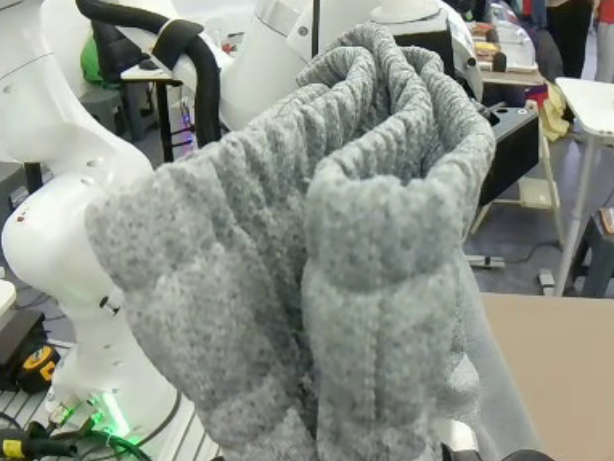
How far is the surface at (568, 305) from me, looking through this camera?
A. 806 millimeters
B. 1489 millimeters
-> A
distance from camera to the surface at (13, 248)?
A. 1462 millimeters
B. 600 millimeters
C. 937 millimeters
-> B
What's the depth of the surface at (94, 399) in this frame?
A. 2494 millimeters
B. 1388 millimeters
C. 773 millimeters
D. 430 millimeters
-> C
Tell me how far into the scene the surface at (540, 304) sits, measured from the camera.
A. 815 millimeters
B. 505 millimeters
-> A
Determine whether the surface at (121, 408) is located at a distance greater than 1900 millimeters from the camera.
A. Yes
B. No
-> B
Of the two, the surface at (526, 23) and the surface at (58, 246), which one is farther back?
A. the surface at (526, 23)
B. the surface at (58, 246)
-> A
